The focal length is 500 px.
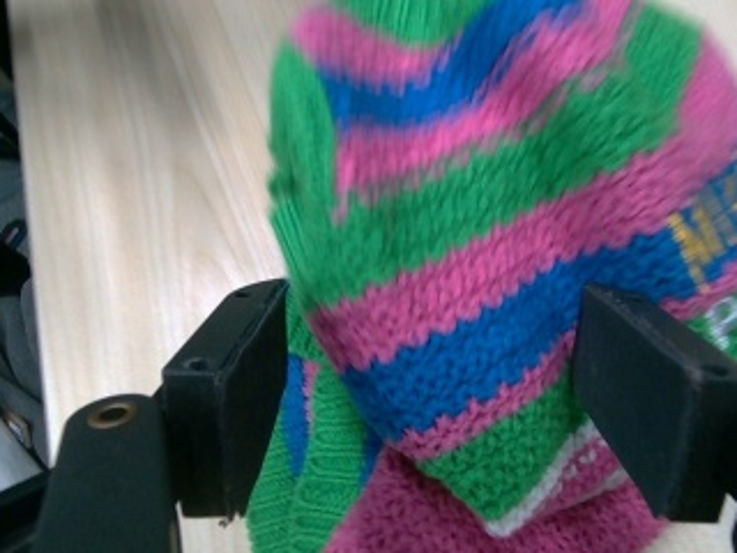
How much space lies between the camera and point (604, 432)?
8.1 centimetres

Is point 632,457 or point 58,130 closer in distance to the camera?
point 632,457

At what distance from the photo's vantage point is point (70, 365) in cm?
17.5

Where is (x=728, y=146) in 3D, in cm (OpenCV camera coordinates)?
(7.2, -2.6, 9.8)

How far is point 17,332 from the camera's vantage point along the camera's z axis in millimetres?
324

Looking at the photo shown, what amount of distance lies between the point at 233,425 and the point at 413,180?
0.070m

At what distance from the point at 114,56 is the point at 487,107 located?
194mm

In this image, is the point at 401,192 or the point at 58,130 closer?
the point at 401,192

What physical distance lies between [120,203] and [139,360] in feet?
0.219

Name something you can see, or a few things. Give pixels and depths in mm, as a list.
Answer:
- knit (517, 229): 102 mm

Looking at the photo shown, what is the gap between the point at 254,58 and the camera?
0.670 ft

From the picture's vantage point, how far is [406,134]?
111 mm

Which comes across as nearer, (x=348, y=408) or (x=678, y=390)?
(x=678, y=390)

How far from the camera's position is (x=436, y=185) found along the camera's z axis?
4.71 inches

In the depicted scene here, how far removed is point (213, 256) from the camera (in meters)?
0.174

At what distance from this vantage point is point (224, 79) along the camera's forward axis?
205 millimetres

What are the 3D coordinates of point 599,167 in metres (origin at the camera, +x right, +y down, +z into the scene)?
(0.052, -0.024, 0.110)

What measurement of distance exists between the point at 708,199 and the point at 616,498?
6.0 cm
